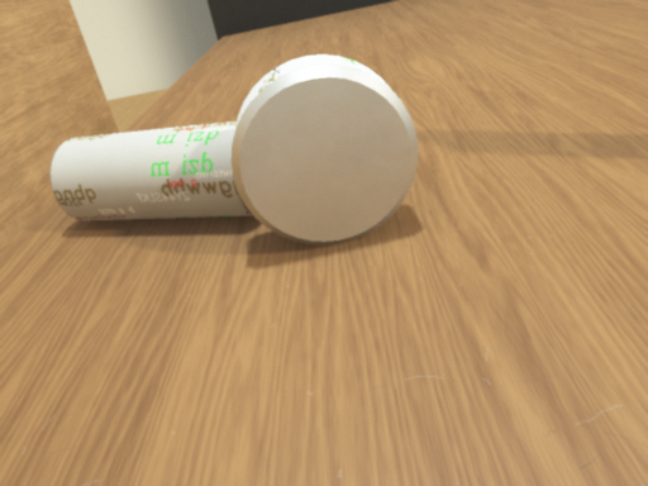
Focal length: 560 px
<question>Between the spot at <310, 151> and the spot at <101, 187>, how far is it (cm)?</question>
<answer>14</answer>
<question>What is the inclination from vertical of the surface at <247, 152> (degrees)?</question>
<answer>1</answer>
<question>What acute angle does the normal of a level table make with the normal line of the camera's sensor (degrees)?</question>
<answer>62</answer>
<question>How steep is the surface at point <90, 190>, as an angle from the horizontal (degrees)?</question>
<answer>84</answer>
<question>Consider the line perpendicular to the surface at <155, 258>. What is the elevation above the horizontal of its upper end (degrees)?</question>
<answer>90</answer>
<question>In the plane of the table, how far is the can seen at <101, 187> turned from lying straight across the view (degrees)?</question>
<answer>18</answer>
